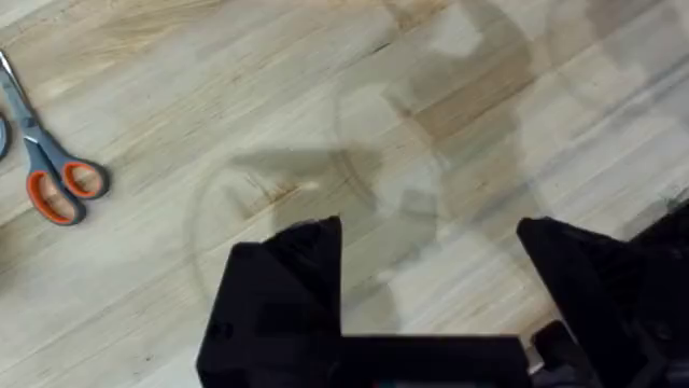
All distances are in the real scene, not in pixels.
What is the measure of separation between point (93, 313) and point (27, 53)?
29.9 cm

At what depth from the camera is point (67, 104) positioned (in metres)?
0.442

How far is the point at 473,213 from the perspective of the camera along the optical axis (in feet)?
1.615

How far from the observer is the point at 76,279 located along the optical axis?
0.443 metres

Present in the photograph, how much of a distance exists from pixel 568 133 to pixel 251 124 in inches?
15.83

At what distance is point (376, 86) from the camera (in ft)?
1.570

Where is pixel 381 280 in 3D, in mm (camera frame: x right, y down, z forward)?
(49, 101, 480)

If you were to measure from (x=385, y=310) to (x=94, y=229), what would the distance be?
1.157 feet

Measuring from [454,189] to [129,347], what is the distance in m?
0.427

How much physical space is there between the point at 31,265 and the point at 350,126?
0.394 m

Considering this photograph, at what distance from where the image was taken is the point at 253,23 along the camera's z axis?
463mm

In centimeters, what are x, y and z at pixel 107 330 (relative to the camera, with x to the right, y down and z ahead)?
(-26.7, 15.1, 44.7)

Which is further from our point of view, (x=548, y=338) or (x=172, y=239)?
(x=548, y=338)

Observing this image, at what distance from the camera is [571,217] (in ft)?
1.661

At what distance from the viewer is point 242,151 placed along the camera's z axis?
46.2 centimetres

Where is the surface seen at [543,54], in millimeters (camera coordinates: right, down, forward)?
(258, -183, 501)

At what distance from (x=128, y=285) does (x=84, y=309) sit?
0.180 feet

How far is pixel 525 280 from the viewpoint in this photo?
0.500 metres

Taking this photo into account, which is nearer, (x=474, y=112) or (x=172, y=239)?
(x=172, y=239)

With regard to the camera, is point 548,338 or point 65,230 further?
point 548,338

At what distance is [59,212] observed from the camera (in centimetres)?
43.9
